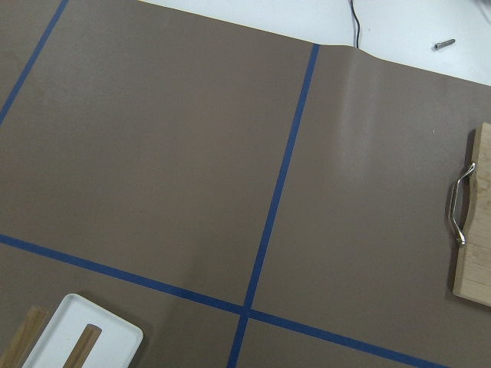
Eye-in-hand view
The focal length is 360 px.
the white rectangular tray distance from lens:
41.6cm
